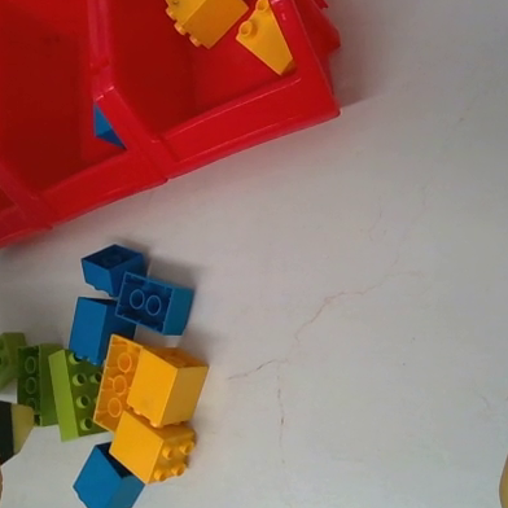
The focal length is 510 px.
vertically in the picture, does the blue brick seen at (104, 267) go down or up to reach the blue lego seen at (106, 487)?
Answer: Down
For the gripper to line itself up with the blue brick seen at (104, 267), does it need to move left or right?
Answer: Left
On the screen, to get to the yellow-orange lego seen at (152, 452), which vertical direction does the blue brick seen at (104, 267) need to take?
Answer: Down
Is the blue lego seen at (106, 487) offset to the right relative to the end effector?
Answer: Nope
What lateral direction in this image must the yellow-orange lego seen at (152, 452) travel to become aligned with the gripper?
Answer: Right
